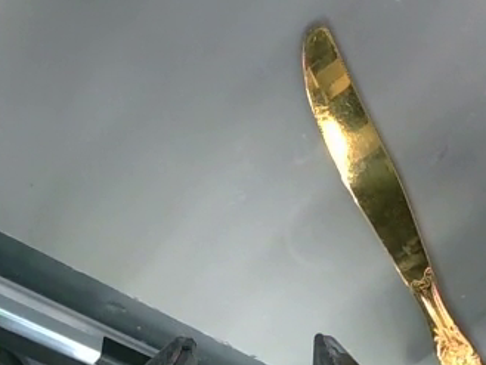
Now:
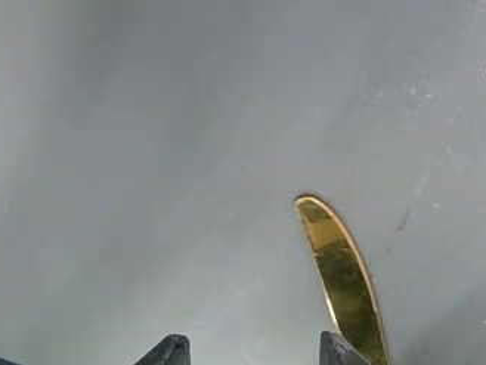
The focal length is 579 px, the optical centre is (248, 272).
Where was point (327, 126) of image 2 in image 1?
out of view
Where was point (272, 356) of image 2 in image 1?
[316, 248]
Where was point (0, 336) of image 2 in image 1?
[3, 203]
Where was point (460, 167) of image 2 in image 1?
out of view
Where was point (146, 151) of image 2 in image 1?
out of view
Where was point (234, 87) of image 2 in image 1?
out of view
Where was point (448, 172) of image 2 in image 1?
out of view
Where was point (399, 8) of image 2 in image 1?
out of view
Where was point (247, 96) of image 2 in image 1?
out of view
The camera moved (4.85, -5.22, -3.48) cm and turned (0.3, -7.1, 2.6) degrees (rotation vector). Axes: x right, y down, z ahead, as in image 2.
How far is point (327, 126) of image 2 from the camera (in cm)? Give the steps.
Same point in image 1: out of view, so can't triangulate
Estimated depth: about 20.4 cm
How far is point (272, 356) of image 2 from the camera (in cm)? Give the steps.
Same point in image 1: (316, 248)
Lens distortion: small
Without the rotation = (316, 248) rotated by (-0.3, 7.1, -2.6) degrees = (389, 246)
Disparity in x = 389 - 272 = 117 px
Pixels from centre = 389 - 248 = 141 px
Depth = (focal length * move right - pixels from centre * move ahead) / disparity = (579 * 4.85 - 141 * (-3.48)) / 117 = (2808.15 - (-490.68)) / 117 = 3298.83 / 117 = 28.2 cm
